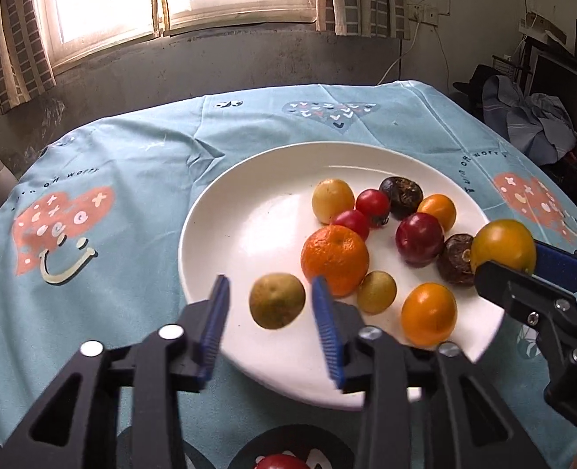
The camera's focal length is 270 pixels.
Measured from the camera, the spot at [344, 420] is 12.8 cm away.
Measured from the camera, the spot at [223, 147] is 31.5 cm away.
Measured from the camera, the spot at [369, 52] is 83.8 cm away.
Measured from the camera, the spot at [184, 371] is 6.7 cm away.
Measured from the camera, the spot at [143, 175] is 27.6 cm away.
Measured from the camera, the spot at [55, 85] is 59.1 cm away.
